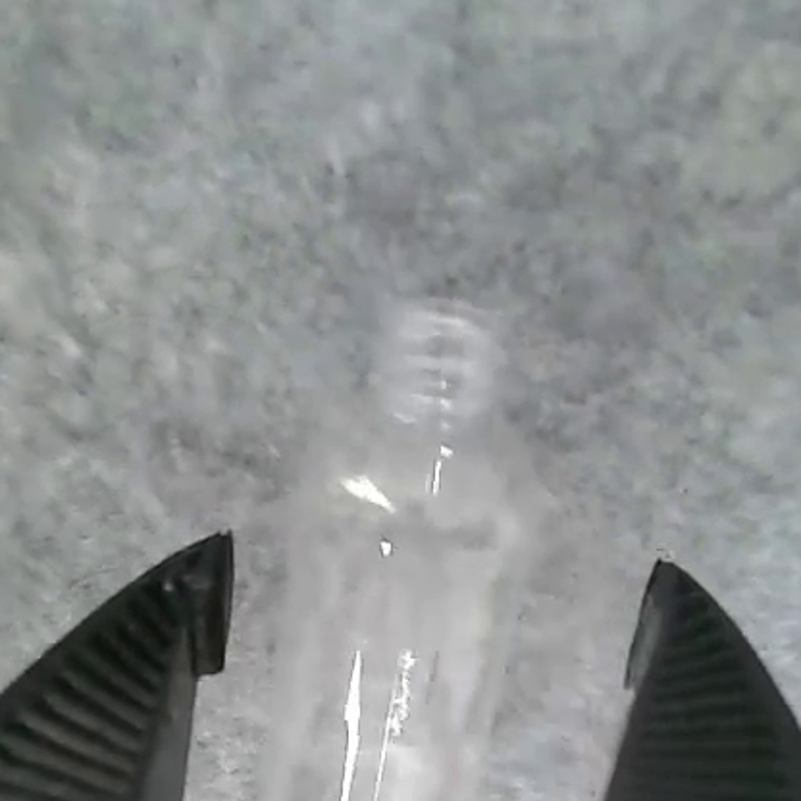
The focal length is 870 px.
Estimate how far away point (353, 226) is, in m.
0.15
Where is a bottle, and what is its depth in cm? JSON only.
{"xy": [418, 513], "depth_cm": 17.6}
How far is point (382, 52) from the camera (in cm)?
14.1
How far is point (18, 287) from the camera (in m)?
0.16
